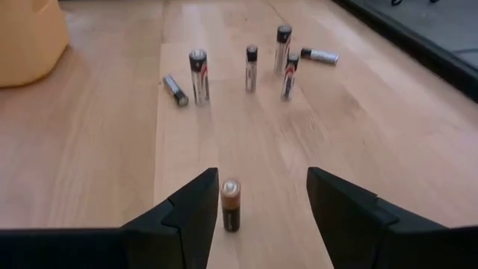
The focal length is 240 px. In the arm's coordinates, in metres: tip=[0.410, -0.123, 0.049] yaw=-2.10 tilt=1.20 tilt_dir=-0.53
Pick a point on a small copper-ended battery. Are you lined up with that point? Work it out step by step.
Small copper-ended battery: pixel (231, 186)
Where the gripper would land if lowered vertically: (257, 229)
Offset right in the image ≈ -0.014 m
Offset up in the image ≈ 0.001 m
Image right, in the arm's axes = (cos(yaw), sin(yaw)) = (cos(-2.10), sin(-2.10)) = (-0.505, -0.863)
Image up, in the arm's axes = (-sin(yaw), cos(yaw)) = (0.863, -0.505)
Move = offset right · image right + offset up · image up = -0.014 · (-0.505, -0.863) + 0.001 · (0.863, -0.505) = (0.008, 0.012) m
Goal = tip + move = (0.410, -0.123) + (0.008, 0.012) = (0.418, -0.111) m
Distance to move = √(0.008² + 0.012²) = 0.014 m
Lined up (within 0.02 m)? 0.014 < 0.02, so yes
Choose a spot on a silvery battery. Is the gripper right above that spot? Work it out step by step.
Silvery battery: pixel (251, 51)
Where the gripper would land if lowered vertically: (257, 229)
Offset right in the image ≈ -0.001 m
Offset up in the image ≈ 0.137 m
Image right, in the arm's axes = (cos(yaw), sin(yaw)) = (cos(-2.10), sin(-2.10)) = (-0.505, -0.863)
Image up, in the arm's axes = (-sin(yaw), cos(yaw)) = (0.863, -0.505)
Move = offset right · image right + offset up · image up = -0.001 · (-0.505, -0.863) + 0.137 · (0.863, -0.505) = (0.119, -0.068) m
Goal = tip + move = (0.410, -0.123) + (0.119, -0.068) = (0.529, -0.191) m
Distance to move = √(0.119² + (-0.068)²) = 0.137 m
Lined up (within 0.02 m)? 0.137 ≥ 0.02, so no
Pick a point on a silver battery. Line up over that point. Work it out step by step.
Silver battery: pixel (326, 57)
Where the gripper would land if lowered vertically: (257, 229)
Offset right in the image ≈ 0.087 m
Offset up in the image ≈ 0.198 m
Image right, in the arm's axes = (cos(yaw), sin(yaw)) = (cos(-2.10), sin(-2.10)) = (-0.505, -0.863)
Image up, in the arm's axes = (-sin(yaw), cos(yaw)) = (0.863, -0.505)
Move = offset right · image right + offset up · image up = 0.087 · (-0.505, -0.863) + 0.198 · (0.863, -0.505) = (0.127, -0.175) m
Goal = tip + move = (0.410, -0.123) + (0.127, -0.175) = (0.537, -0.298) m
Distance to move = √(0.127² + (-0.175)²) = 0.216 m
Lined up before moving (within 0.02 m)? 0.216 ≥ 0.02, so no
